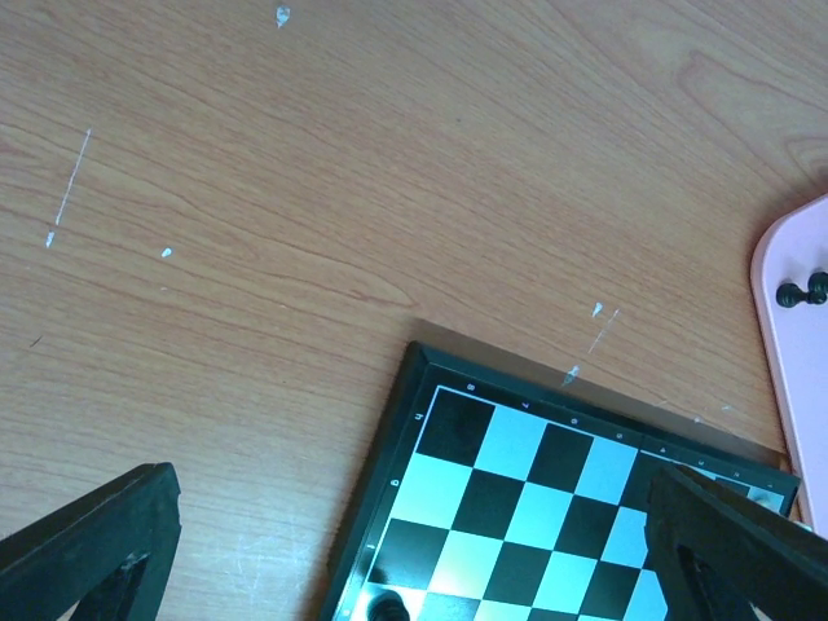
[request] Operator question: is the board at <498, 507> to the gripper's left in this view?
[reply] no
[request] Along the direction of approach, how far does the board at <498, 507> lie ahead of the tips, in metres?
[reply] roughly 0.113m
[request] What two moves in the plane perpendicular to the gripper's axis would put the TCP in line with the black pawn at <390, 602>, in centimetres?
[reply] 1.0cm left, 14.8cm down
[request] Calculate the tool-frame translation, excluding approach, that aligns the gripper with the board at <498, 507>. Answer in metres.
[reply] 0.043m right, 0.120m down
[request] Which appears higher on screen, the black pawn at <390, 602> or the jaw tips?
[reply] the jaw tips
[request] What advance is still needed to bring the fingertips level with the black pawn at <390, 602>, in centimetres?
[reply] roughly 8.3cm
